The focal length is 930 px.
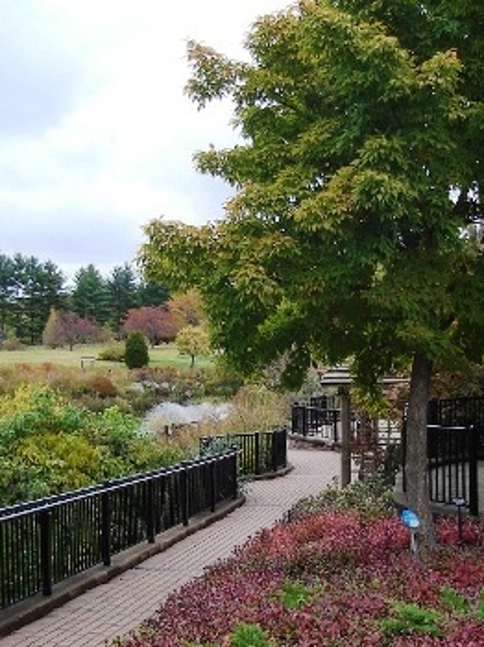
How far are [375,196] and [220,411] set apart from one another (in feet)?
68.2

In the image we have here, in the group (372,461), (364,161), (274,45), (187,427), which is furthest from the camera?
(187,427)

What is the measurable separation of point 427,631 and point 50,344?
7213 cm

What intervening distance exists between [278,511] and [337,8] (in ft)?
28.1

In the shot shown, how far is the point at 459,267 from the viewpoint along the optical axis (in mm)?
9197

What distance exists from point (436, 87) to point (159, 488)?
6.84 m

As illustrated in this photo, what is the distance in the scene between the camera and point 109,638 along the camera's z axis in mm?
7446

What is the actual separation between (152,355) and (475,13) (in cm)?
5833

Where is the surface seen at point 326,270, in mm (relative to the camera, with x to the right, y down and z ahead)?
(732, -456, 8031)

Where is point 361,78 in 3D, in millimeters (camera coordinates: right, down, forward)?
(1001, -2050, 7779)

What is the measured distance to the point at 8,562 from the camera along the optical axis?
8.30m

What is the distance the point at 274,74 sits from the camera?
906 centimetres

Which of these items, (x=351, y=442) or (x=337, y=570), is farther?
(x=351, y=442)

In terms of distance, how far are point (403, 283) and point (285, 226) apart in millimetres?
1203

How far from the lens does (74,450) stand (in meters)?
11.8

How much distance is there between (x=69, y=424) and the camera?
40.5ft

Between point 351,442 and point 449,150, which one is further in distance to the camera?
point 351,442

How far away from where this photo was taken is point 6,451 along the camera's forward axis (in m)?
11.4

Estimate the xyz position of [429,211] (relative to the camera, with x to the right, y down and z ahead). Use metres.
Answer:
(1.68, -1.00, 8.25)

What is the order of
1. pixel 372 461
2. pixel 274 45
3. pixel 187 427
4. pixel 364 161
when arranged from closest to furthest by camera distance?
pixel 364 161 < pixel 274 45 < pixel 372 461 < pixel 187 427

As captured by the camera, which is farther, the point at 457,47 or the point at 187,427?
the point at 187,427

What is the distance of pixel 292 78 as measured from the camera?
9111 mm

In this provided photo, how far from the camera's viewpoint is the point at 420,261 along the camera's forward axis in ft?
28.2
